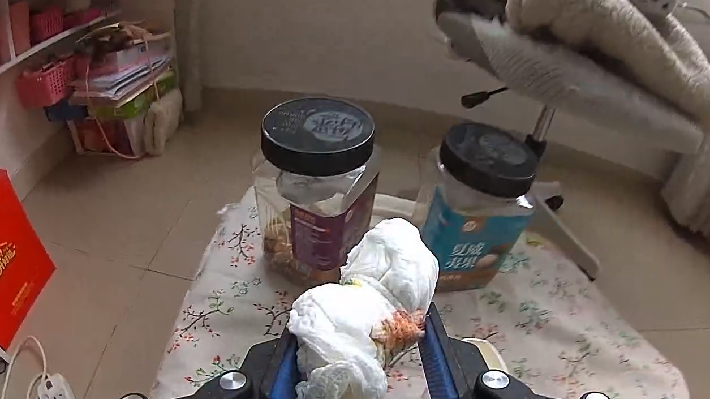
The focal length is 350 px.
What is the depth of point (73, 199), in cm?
74.9
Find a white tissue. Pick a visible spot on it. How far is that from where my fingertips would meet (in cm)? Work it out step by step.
Where the fingertips would meet: at (363, 320), depth ≈ 13.1 cm
White tissue: at (347, 325), depth ≈ 9.5 cm
Ahead = object depth − fingertip depth = 9.5 − 13.1 = -3.6 cm
Right of the fingertips ≈ -0.4 cm
Down from the fingertips ≈ -0.8 cm
Straight-line distance = √(ahead² + right² + down²) = √((-3.6)² + (-0.4)² + (-0.8)²) = 3.7 cm
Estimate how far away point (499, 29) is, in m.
0.40
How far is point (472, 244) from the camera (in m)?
0.31
